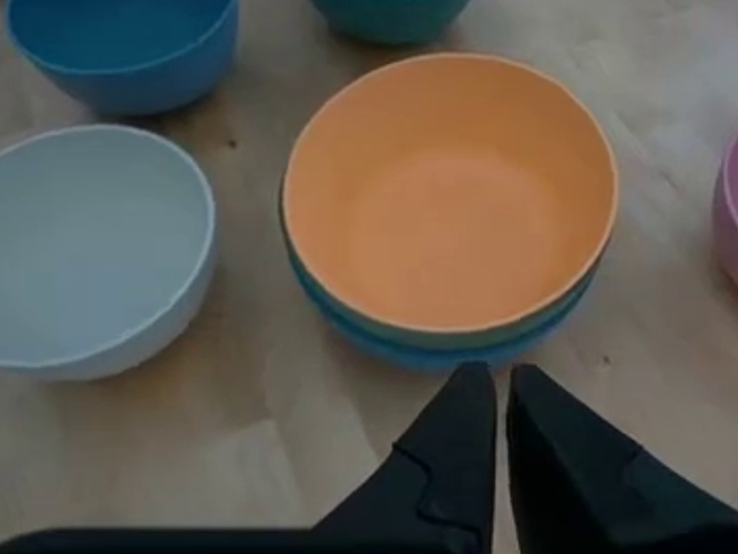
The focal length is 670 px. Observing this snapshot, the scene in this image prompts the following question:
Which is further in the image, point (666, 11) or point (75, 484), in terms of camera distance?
point (666, 11)

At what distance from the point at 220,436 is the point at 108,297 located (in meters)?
0.11

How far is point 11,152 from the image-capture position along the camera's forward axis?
392mm

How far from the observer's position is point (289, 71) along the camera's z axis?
0.52 metres

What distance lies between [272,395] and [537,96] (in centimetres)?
22.4

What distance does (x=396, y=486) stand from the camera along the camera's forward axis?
66mm

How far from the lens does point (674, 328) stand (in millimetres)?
394

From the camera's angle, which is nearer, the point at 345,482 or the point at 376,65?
the point at 345,482

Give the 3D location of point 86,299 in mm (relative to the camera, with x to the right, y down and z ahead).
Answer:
(-165, 14, 408)

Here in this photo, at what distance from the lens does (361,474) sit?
360 mm

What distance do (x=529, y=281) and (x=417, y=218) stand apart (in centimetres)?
7.5

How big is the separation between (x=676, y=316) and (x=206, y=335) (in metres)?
0.29

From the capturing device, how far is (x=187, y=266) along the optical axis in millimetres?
398

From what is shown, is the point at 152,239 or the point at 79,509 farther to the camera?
the point at 152,239

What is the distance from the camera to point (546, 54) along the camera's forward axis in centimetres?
51.9

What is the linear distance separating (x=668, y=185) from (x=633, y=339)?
0.12 m

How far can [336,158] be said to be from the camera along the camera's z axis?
377 mm

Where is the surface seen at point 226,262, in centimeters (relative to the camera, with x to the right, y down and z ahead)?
(-8.9, -0.9, 43.3)

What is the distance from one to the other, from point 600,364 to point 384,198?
161 millimetres

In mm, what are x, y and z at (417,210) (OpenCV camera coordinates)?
(29, -39, 394)

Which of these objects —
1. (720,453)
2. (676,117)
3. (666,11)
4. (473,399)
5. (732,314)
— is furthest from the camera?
(666,11)

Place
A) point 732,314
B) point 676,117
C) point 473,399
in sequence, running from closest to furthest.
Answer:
point 473,399 < point 732,314 < point 676,117

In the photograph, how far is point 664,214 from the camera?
1.433 feet
